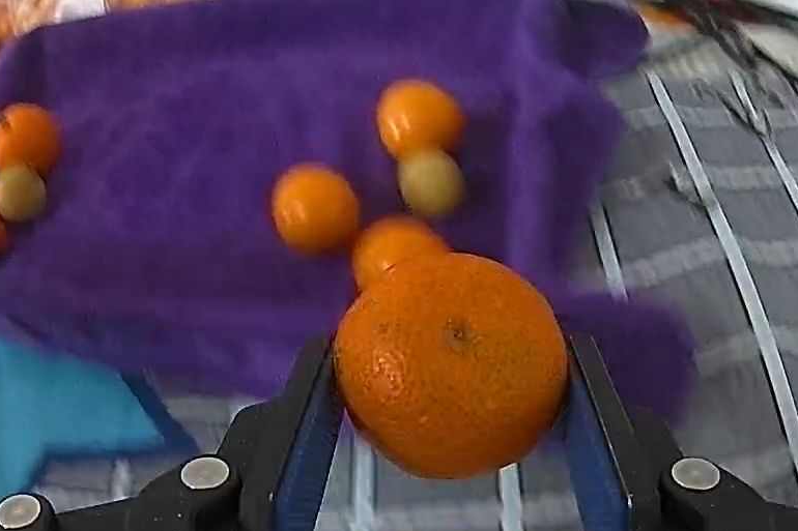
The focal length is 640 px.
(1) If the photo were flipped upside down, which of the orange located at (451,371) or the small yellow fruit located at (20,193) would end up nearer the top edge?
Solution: The orange.
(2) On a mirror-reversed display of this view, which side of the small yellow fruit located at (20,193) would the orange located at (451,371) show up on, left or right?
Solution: Left.
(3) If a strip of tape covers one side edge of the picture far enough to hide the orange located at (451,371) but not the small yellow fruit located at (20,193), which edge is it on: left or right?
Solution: Right.
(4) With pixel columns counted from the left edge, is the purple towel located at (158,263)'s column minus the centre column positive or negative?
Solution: Negative.
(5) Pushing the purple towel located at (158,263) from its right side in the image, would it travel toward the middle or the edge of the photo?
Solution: The edge.
